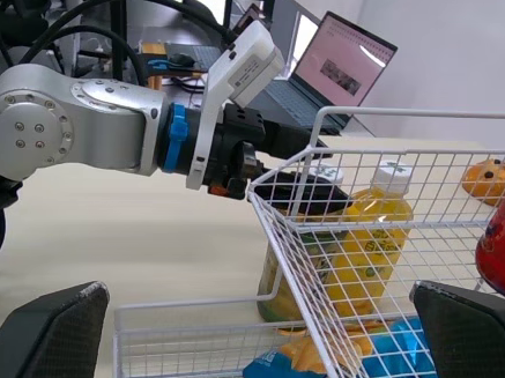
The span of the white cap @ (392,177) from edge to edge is 0.026 metres.
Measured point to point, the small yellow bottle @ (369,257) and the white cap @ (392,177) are 0.064 metres apart.
